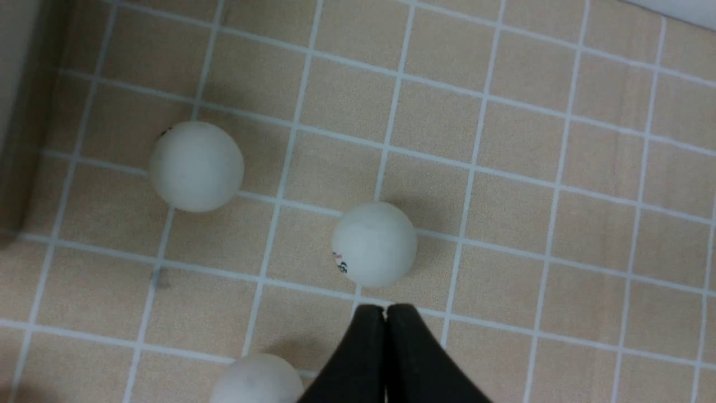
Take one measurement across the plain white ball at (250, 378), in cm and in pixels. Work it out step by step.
Physical size ≈ 3.4 cm
Edges: (220, 378), (300, 378)
Apparent size = 300 - 220 = 80 px
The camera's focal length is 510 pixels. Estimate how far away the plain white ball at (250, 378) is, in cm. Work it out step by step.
Depth = focal length × physical size / apparent size = 510 × 3.4 / 80 = 21.7 cm
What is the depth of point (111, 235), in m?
0.237
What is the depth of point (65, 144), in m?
0.237
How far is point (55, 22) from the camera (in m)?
0.214
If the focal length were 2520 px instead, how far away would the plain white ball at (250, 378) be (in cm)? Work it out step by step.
Depth = focal length × physical size / apparent size = 2520 × 3.4 / 80 = 107.1 cm
